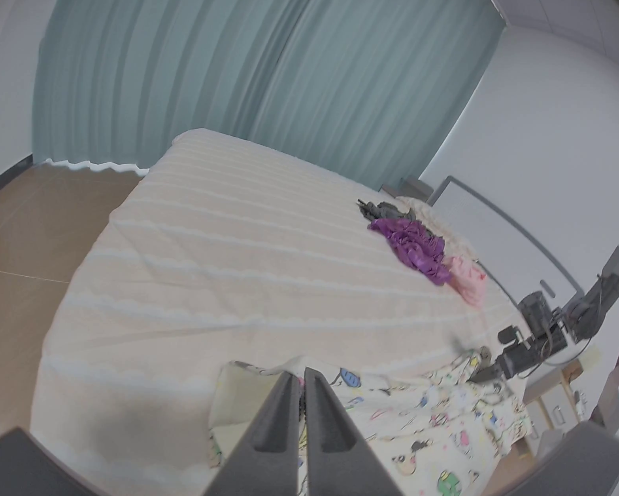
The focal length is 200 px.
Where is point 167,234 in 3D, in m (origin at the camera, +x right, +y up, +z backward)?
(-0.213, 0.024, -0.270)

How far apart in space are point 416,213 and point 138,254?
65.73 inches

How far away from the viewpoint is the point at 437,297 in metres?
0.507

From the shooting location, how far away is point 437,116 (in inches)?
61.56

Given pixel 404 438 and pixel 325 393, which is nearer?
pixel 325 393

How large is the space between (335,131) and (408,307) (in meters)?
1.422

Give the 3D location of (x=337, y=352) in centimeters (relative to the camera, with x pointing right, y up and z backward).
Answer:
(3.7, -13.1, -24.0)

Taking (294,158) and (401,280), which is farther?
(294,158)

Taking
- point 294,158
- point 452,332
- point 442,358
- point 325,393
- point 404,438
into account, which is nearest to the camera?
point 325,393

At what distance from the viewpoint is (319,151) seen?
1.489m

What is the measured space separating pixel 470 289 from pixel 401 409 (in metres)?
0.606

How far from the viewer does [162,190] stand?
0.350 metres

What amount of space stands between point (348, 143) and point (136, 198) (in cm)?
153.9

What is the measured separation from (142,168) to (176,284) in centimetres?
150.8

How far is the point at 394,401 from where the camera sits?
174 mm

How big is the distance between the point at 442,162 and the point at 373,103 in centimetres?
93.3

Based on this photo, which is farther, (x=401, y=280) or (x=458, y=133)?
(x=458, y=133)

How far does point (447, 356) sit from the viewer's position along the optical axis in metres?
0.320

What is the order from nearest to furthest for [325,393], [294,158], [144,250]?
[325,393], [144,250], [294,158]

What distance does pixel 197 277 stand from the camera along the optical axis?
0.237 m

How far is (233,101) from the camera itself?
42.78 inches

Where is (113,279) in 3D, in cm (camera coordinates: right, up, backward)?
(-22.6, -3.1, -17.5)

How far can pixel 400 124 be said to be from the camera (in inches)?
60.27
